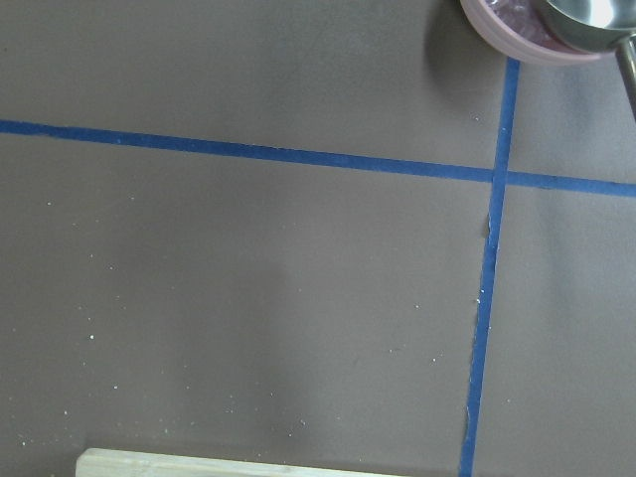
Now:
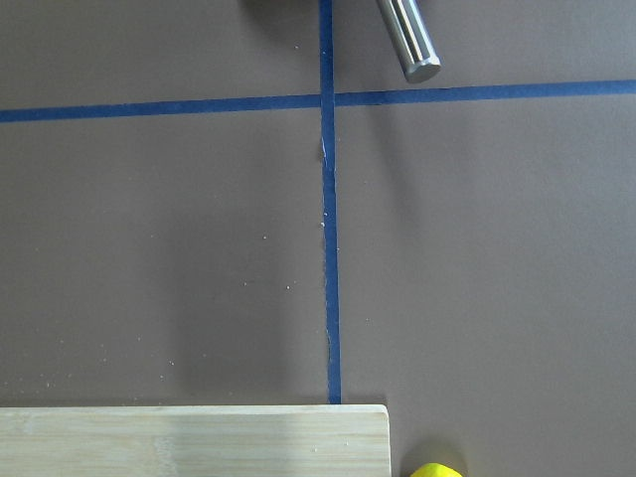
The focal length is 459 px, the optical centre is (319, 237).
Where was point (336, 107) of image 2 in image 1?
[507, 185]
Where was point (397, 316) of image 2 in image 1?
[539, 401]
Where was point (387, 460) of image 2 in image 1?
out of view
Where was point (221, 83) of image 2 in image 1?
[393, 144]
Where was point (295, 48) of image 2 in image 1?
[475, 119]
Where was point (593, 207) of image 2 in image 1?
out of view
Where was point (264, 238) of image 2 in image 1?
[417, 306]
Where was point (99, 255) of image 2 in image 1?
[241, 303]
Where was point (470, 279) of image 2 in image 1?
[614, 373]
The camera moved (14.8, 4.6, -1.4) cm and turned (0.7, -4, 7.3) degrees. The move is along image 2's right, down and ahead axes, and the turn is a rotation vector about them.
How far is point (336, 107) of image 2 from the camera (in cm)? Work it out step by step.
Match in image 1: (507, 185)
Lens distortion: small
Without the rotation = (507, 185) rotated by (-0.7, 4, -7.3) degrees = (537, 163)
Shift in x = 537 - 336 = 201 px
Pixels from centre = 537 - 319 = 218 px
Depth = (focal length * move right - pixels from centre * move ahead) / shift = (459 * 14.8 - 218 * (-1.4)) / 201 = (6793.2 - (-305.2)) / 201 = 7098.4 / 201 = 35.3 cm
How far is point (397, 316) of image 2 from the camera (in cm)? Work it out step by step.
Match in image 1: (539, 401)
Lens distortion: small
Without the rotation = (539, 401) rotated by (-0.7, 4, -7.3) degrees = (601, 381)
Shift in x = 601 - 397 = 204 px
Pixels from centre = 601 - 319 = 282 px
Depth = (focal length * move right - pixels from centre * move ahead) / shift = (459 * 14.8 - 282 * (-1.4)) / 204 = (6793.2 - (-394.8)) / 204 = 7188 / 204 = 35.2 cm
